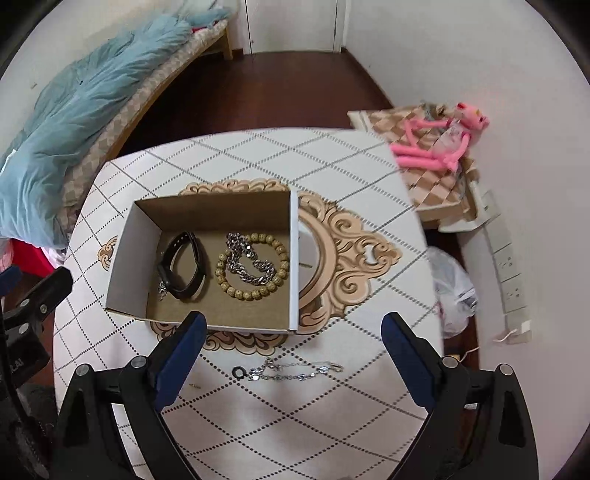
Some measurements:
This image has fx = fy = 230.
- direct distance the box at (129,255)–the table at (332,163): 28 cm
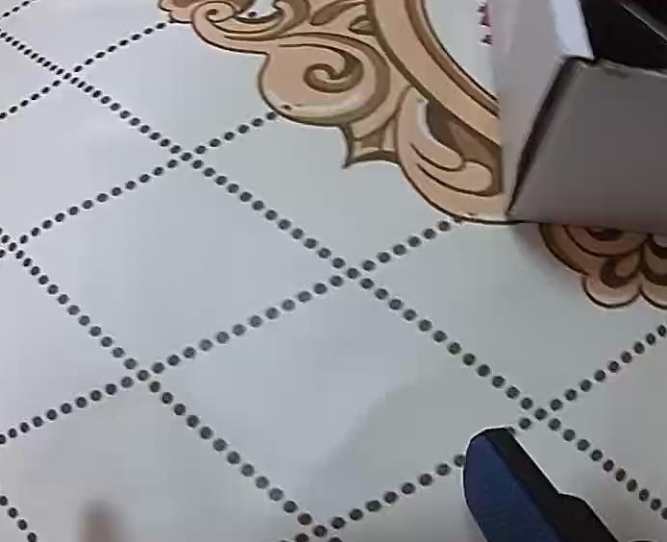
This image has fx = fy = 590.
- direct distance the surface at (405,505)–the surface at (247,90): 13 cm
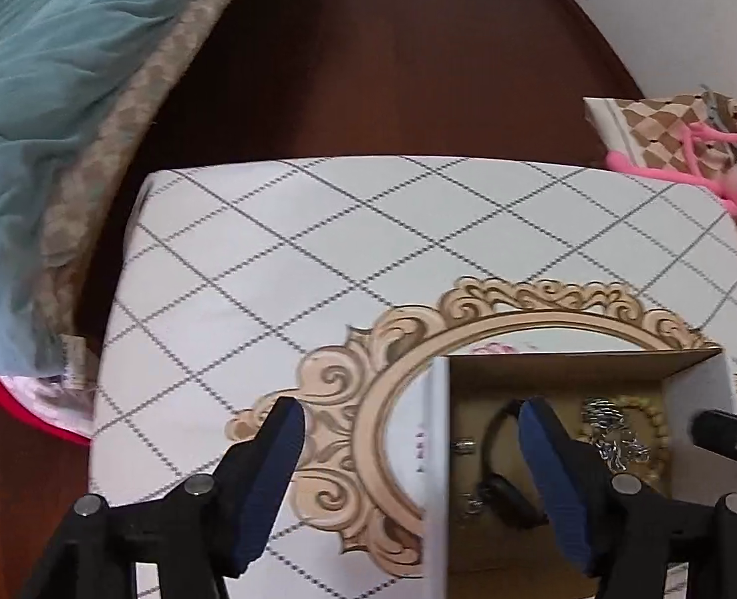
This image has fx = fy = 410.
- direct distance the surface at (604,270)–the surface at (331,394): 22 cm
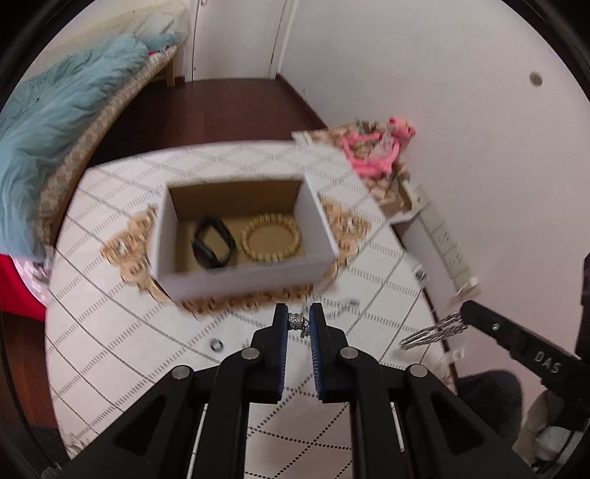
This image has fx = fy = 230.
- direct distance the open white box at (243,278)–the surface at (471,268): 72 cm
